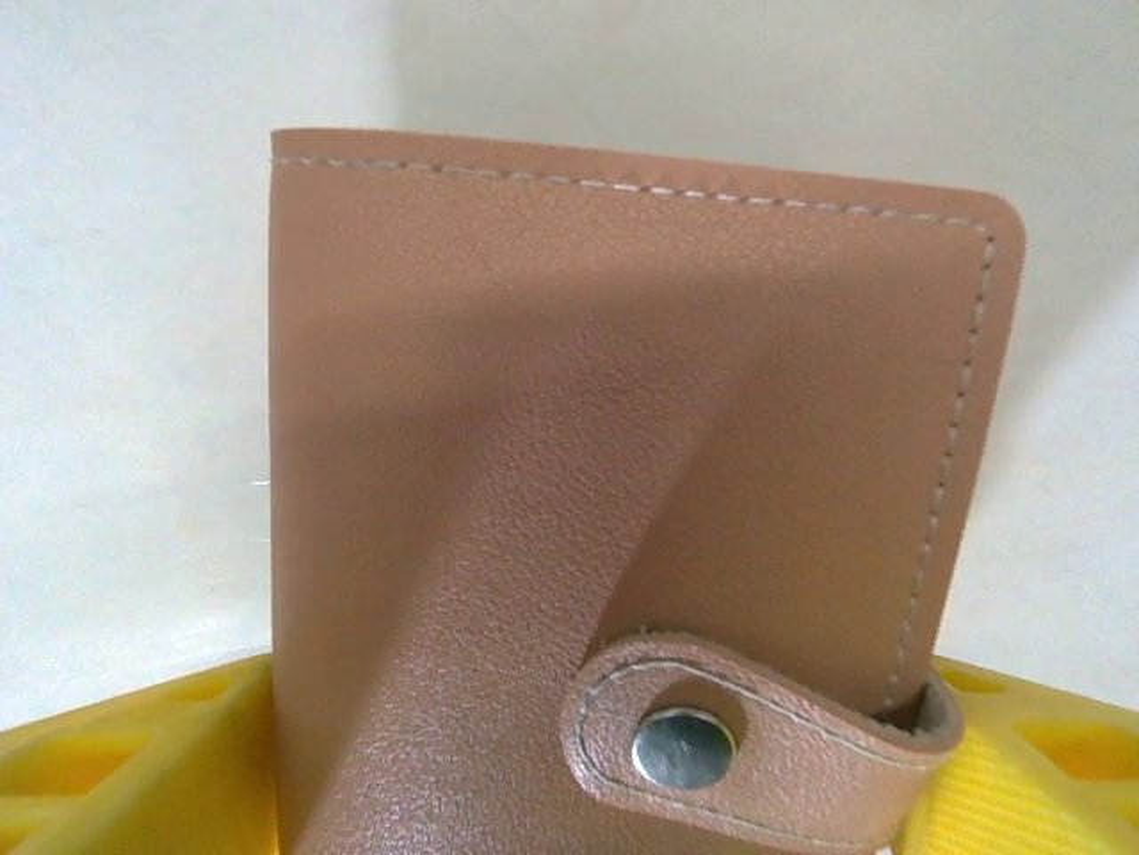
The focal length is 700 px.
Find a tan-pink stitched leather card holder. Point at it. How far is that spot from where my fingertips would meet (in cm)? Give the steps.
Where the fingertips would meet: at (582, 687), depth ≈ 9.4 cm
Tan-pink stitched leather card holder: at (623, 446), depth ≈ 6.6 cm
Forward = object depth − fingertip depth = 6.6 − 9.4 = -2.8 cm
Right of the fingertips ≈ 0.3 cm
Down from the fingertips ≈ -3.3 cm
Total distance = √(forward² + right² + down²) = √((-2.8)² + 0.3² + (-3.3)²) = 4.3 cm
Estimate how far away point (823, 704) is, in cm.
6.5
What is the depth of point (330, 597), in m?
0.073
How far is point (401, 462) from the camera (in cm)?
6.9
